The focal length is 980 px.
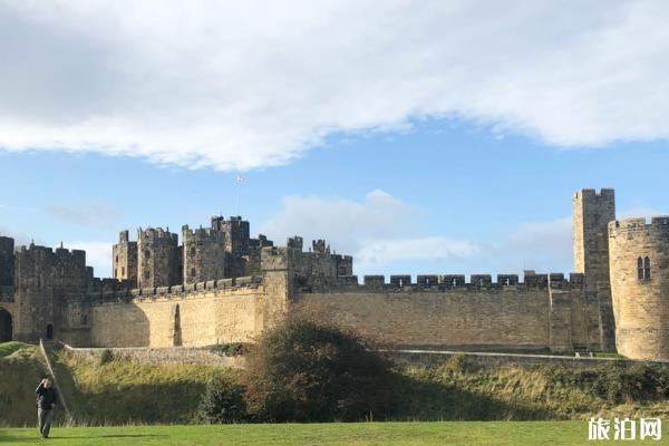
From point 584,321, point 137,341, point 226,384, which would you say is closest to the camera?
point 226,384

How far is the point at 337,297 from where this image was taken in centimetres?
4984

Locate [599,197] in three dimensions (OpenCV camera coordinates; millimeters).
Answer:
(12528, -1187, 46406)

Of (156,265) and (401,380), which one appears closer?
(401,380)

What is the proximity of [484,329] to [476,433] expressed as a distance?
74.5 ft

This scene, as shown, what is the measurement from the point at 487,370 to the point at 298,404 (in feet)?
29.1

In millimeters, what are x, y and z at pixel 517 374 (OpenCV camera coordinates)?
(7584, 6247, 40562)

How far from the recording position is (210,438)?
2470cm

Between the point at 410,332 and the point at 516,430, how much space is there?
22636 millimetres

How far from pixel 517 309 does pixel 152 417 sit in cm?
1824

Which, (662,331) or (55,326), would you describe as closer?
(662,331)

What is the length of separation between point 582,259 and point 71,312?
34.2 meters

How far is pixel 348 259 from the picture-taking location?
69.4 metres

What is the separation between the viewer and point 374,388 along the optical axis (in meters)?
38.2

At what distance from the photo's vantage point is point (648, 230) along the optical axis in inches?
1697

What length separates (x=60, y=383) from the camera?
166 ft

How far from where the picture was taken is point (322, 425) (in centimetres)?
2923

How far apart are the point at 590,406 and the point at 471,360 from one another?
5.72 m

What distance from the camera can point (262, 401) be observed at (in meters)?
37.3

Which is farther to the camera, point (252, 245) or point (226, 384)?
point (252, 245)

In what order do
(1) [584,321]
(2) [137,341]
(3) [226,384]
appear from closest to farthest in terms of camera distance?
(3) [226,384] → (1) [584,321] → (2) [137,341]

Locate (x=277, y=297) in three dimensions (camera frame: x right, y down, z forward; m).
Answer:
(-2.90, 3.75, 49.59)

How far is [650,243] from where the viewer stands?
43.0 meters
